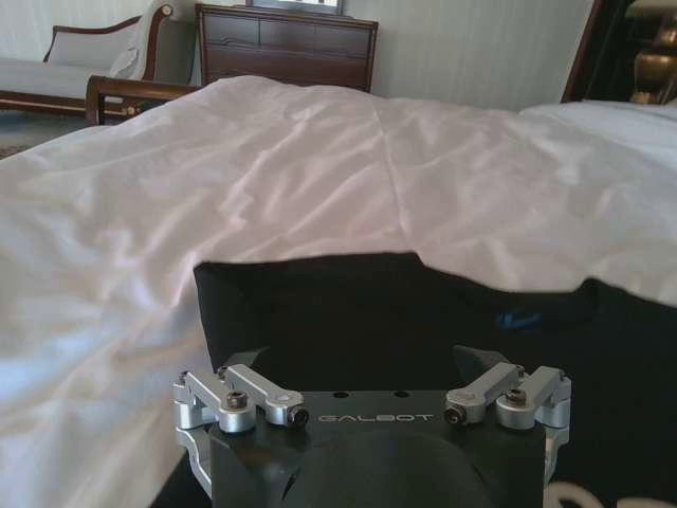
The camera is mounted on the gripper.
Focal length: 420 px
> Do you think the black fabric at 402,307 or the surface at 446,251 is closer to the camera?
black fabric at 402,307
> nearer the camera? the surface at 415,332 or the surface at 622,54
surface at 415,332
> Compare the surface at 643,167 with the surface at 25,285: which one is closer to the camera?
surface at 25,285
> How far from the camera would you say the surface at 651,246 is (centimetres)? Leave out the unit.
49.5
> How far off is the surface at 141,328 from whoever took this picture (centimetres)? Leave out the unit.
27.1
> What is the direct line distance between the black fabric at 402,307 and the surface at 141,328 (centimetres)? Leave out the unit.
18.0
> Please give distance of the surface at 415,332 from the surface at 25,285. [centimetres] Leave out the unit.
28.1
